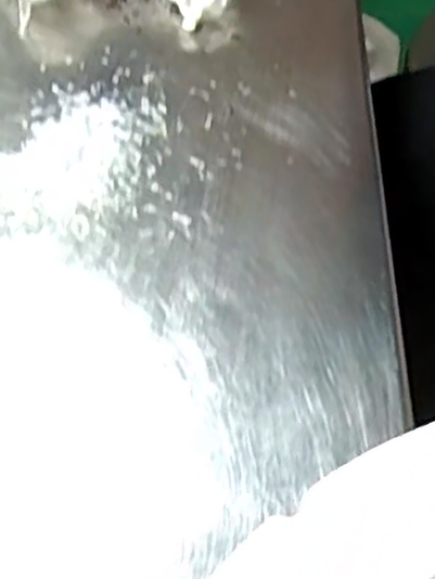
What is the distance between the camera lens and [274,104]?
31.6 centimetres

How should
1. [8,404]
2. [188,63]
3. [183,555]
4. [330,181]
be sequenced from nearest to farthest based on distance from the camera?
[183,555] < [8,404] < [330,181] < [188,63]

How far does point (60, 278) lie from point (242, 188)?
7.7 centimetres

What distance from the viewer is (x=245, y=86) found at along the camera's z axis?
0.32 metres

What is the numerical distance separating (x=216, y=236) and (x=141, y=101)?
76mm

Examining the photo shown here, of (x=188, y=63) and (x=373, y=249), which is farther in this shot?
(x=188, y=63)

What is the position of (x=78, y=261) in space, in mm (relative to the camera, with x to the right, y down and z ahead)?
(-51, -10, 284)

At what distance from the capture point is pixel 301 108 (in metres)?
0.31

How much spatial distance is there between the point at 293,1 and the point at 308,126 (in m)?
0.08

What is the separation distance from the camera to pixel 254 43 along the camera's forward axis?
33.4cm

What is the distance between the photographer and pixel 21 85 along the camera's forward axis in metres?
0.32

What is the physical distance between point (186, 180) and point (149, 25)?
0.304ft

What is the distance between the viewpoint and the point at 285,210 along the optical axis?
0.29m

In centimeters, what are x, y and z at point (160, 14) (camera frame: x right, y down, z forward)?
(-2.7, -12.7, 34.6)

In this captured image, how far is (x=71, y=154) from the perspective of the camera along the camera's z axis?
30.5 cm

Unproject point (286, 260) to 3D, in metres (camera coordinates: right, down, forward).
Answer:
(0.025, -0.011, 0.278)

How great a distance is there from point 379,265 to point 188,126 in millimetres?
98

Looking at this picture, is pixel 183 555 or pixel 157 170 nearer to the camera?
pixel 183 555

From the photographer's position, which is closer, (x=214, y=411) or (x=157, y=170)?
(x=214, y=411)

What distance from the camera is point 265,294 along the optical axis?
0.27 metres

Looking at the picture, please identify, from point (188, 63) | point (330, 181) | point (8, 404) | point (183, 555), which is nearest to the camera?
point (183, 555)

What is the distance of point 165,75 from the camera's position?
325mm

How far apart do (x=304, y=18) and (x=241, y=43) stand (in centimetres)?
3.3
